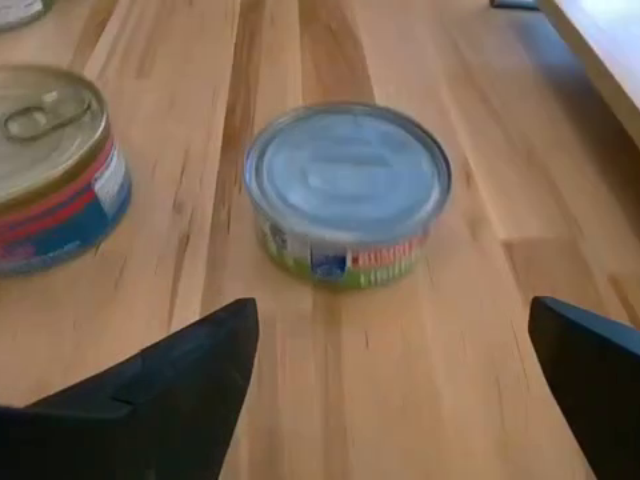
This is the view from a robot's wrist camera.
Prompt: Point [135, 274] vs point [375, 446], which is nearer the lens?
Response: point [375, 446]

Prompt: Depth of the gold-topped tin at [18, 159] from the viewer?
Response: 16.6 centimeters

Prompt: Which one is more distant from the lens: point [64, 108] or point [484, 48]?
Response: point [484, 48]

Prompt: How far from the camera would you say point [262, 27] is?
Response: 31.3 centimeters

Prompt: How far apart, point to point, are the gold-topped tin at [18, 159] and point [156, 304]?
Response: 7.2 centimeters

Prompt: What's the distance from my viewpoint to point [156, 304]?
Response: 17.5 centimeters

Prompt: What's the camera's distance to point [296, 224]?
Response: 15.9 centimeters

